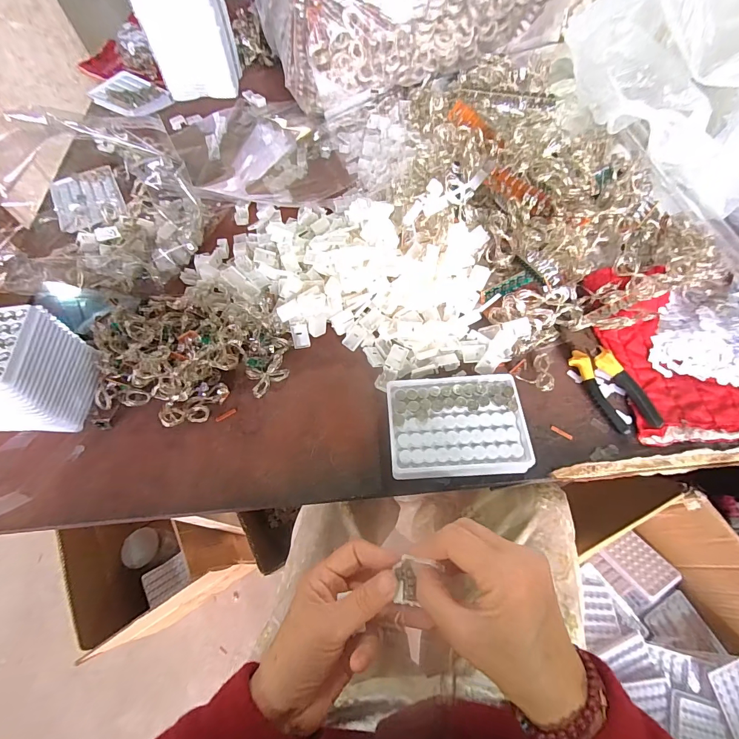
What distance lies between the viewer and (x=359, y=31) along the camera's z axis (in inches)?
19.33

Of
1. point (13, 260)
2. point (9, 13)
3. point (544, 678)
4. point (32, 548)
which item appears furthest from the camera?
point (32, 548)

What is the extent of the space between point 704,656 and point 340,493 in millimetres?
642

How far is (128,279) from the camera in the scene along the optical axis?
0.470 m

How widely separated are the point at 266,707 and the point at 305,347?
31.3 centimetres

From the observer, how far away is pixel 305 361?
0.423 m

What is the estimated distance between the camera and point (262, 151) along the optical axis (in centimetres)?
61.7

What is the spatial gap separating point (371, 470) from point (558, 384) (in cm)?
22.4

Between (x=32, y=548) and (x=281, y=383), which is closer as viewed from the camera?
(x=281, y=383)

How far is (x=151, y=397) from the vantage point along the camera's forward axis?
16.07 inches

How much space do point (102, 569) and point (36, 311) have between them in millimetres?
752

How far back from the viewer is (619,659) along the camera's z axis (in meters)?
0.554

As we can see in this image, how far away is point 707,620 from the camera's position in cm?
63.2

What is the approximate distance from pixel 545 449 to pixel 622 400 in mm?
105

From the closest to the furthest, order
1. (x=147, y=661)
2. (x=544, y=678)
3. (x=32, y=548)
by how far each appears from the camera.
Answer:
(x=544, y=678)
(x=147, y=661)
(x=32, y=548)

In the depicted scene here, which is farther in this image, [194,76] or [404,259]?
[194,76]

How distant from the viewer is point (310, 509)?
477 mm

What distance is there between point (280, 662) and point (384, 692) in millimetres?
202

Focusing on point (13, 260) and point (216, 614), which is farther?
point (216, 614)

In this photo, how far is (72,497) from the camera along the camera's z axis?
36.1 centimetres

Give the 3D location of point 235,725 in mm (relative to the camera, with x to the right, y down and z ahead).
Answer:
(-87, 230, 237)

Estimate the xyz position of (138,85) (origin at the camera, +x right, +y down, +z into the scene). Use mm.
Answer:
(-443, -544, 702)

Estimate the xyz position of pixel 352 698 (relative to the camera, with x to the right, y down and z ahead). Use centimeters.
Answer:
(-1.8, 33.3, 37.2)
